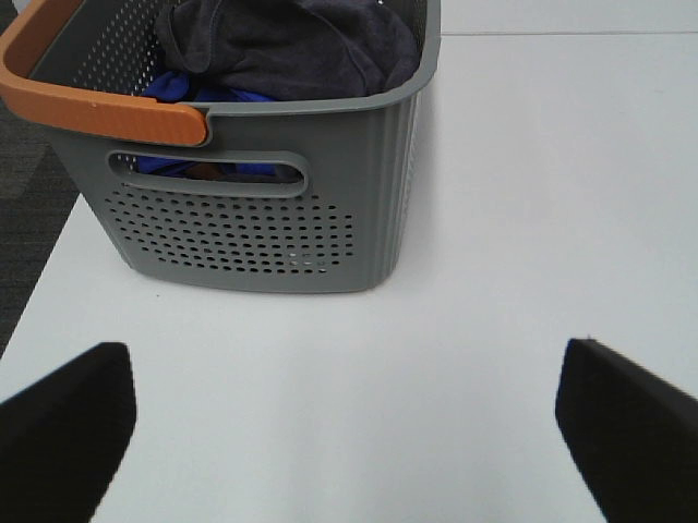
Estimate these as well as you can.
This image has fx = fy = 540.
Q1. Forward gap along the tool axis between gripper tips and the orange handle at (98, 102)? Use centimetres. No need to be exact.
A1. 19 cm

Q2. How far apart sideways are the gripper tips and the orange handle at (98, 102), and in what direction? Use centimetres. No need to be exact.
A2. left by 13 cm

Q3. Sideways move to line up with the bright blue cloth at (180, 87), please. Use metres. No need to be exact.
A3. left by 0.15 m

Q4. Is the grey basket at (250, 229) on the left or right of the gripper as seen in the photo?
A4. left

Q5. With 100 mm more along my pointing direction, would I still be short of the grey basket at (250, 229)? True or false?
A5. true

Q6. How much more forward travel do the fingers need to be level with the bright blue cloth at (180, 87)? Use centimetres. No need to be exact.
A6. 42 cm

